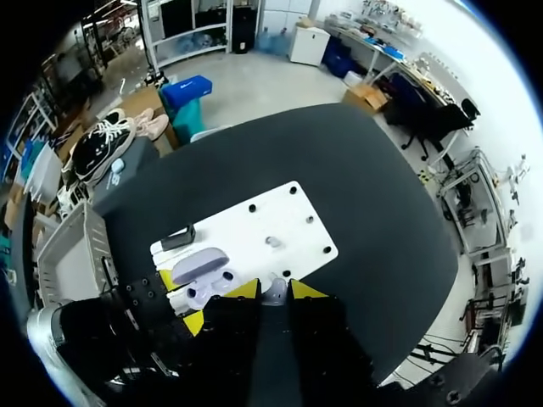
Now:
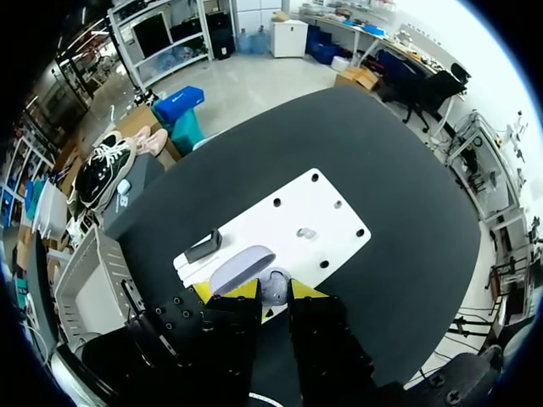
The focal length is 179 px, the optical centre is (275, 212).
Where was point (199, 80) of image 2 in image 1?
[212, 71]
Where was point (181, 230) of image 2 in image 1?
[162, 218]
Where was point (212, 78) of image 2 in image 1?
[225, 70]
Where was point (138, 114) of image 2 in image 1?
[145, 94]
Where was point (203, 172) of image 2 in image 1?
[191, 167]
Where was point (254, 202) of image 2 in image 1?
[231, 204]
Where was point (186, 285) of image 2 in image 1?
[157, 270]
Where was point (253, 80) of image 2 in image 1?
[263, 81]
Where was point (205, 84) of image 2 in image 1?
[217, 75]
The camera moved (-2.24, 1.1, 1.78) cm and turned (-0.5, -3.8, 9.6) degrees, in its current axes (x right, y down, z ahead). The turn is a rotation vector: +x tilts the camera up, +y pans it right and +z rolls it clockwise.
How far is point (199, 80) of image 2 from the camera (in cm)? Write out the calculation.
Same point in image 1: (212, 71)
Lens distortion: too large to triangulate
Depth by eye ≈ 170.6 cm
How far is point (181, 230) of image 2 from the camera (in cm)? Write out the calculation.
Same point in image 1: (162, 218)
Lens distortion: too large to triangulate
Depth by eye ≈ 28.1 cm
